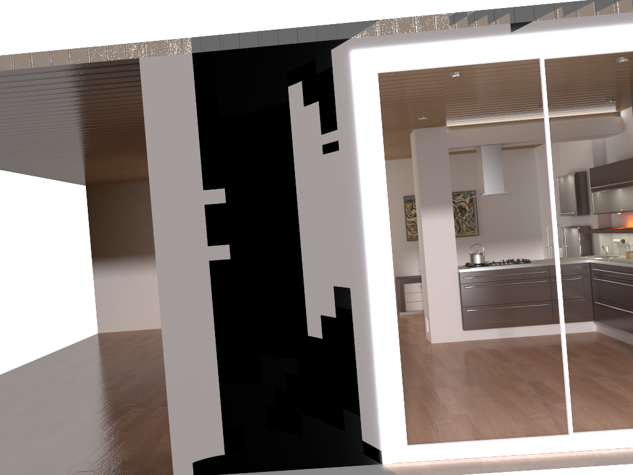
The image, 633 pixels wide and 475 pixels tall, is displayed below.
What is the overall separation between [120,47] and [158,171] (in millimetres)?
824

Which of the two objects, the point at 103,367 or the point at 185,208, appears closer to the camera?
the point at 185,208

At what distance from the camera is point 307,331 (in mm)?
3483

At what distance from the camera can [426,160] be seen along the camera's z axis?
6.87 meters

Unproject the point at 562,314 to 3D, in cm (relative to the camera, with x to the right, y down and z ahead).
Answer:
(155, 49, 346)

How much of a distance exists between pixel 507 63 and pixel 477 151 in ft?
9.42

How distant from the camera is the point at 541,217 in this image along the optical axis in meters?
9.69

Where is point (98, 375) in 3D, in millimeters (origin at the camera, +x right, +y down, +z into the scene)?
(-2620, 1661, 6591)

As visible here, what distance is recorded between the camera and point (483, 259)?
6.87m

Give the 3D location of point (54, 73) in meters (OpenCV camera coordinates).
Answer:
(-1.76, -1.10, 3.68)

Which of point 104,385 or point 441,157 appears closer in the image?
point 104,385

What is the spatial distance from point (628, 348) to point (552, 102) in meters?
2.76

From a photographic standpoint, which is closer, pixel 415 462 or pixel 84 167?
pixel 415 462

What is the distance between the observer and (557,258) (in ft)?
11.3

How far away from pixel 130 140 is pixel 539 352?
510 centimetres

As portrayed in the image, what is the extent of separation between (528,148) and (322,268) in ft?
24.6

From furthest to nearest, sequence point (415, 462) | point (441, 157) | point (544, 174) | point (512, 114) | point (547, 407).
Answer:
1. point (544, 174)
2. point (441, 157)
3. point (512, 114)
4. point (547, 407)
5. point (415, 462)

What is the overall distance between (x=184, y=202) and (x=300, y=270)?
33.9 inches

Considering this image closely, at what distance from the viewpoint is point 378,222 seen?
348cm

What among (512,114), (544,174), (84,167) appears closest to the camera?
(512,114)

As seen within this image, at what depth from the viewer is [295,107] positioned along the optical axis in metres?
3.47

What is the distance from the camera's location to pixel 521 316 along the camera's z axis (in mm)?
6769

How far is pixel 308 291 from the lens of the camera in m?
3.48
